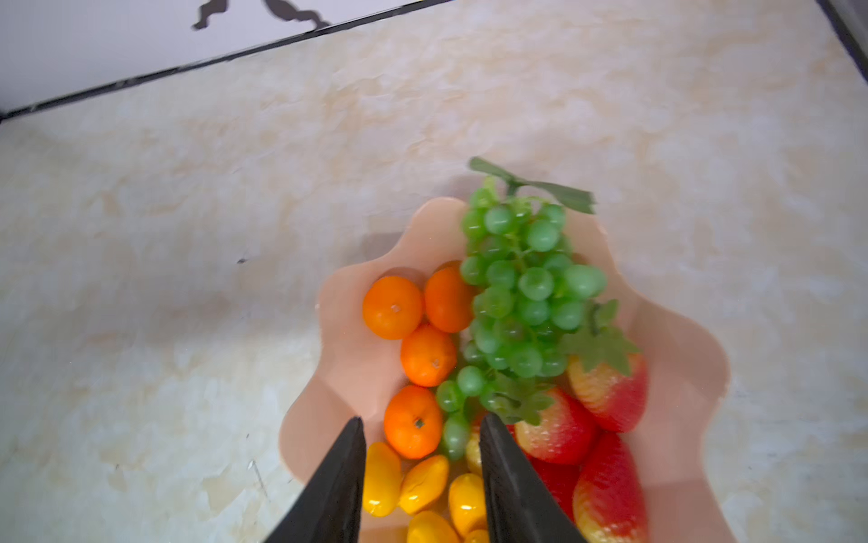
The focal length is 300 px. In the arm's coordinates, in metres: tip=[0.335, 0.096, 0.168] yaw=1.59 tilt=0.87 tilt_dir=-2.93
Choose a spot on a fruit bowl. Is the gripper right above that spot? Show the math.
Fruit bowl: pixel (357, 379)
Where the gripper would land: (465, 413)
Offset right in the picture: about -0.081 m
Offset up in the picture: about 0.021 m
Picture right, in the arm's axes = (cos(yaw), sin(yaw)) = (cos(1.59), sin(1.59)) = (-0.019, 1.000)
Picture up, in the arm's axes = (-sin(yaw), cos(yaw)) = (-1.000, -0.019)
Move = offset right * picture right + offset up * picture up = -0.081 * (-0.019, 1.000) + 0.021 * (-1.000, -0.019) = (-0.019, -0.081) m
Goal = tip + move = (0.335, 0.096) + (-0.019, -0.081) = (0.316, 0.015) m
Distance to move = sqrt((-0.019)^2 + (-0.081)^2) = 0.083 m
Lined up (within 0.02 m)? 0.083 >= 0.02, so no
